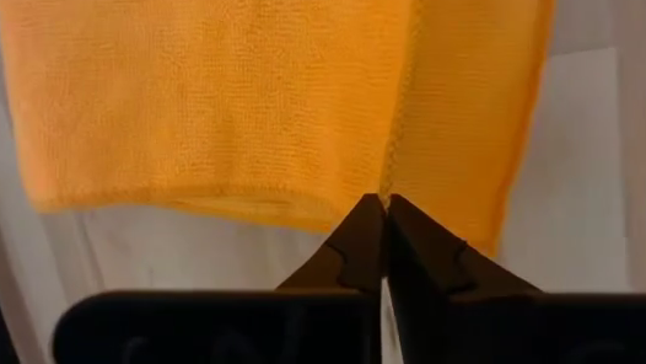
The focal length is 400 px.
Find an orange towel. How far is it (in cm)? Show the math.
Location: (267, 69)
Opposite edges: (9, 86), (536, 86)
Size in pixels = 536 - 9 = 527 px
True size: about 19.6 cm
Distance = focal length * true size / size in pixels = 400 * 19.6 / 527 = 14.9 cm
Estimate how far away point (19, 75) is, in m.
0.151
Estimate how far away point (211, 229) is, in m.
0.170
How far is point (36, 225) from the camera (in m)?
0.186
